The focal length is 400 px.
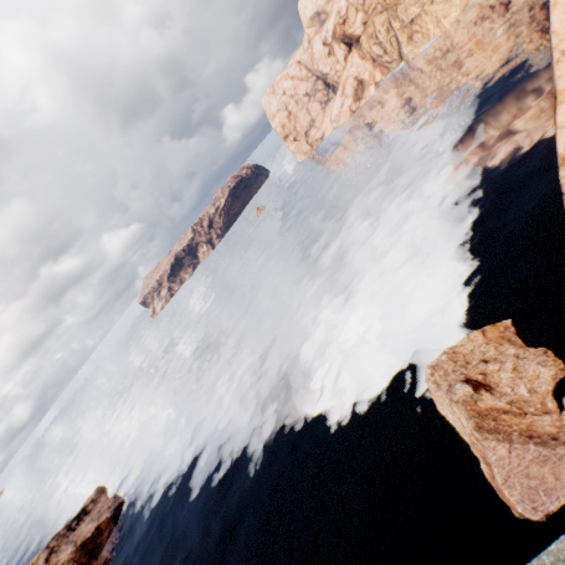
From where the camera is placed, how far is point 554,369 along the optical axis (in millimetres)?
26778

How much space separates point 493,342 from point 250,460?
109 ft

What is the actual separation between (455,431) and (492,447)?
492 cm

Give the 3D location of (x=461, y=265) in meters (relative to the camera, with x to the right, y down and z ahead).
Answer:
(18.69, -1.89, 41.12)

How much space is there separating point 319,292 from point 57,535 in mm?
67224

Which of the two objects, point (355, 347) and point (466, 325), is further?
point (355, 347)

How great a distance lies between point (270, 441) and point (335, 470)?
13612 millimetres

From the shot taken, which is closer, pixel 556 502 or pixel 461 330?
pixel 556 502

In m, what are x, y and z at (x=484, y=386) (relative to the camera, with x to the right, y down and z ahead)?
(14.72, 7.48, 29.14)

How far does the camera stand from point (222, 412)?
6616cm

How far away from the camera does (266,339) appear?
7069cm

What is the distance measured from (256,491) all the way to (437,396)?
25072 mm

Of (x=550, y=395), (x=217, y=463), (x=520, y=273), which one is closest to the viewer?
(x=550, y=395)

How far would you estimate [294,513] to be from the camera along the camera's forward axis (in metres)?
38.8

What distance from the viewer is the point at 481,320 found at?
113 feet

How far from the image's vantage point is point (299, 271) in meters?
78.7

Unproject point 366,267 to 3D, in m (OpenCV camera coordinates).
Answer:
(12.31, -2.27, 57.26)

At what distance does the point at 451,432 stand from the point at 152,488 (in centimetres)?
5794

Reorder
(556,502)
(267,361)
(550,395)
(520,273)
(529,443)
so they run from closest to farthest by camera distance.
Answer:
(556,502) → (529,443) → (550,395) → (520,273) → (267,361)

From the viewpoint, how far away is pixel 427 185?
57782 millimetres

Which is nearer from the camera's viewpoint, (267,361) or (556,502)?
(556,502)

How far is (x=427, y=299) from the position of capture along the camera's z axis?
138 ft

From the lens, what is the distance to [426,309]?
41249 millimetres
